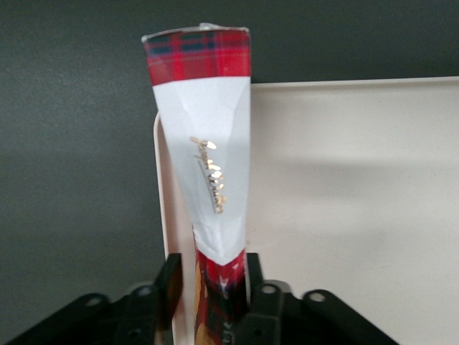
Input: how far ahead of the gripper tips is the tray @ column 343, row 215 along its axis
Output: About 3.1 inches
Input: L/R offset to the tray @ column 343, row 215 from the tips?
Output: Right 4.4 inches
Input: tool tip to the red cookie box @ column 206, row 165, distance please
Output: About 3.2 inches
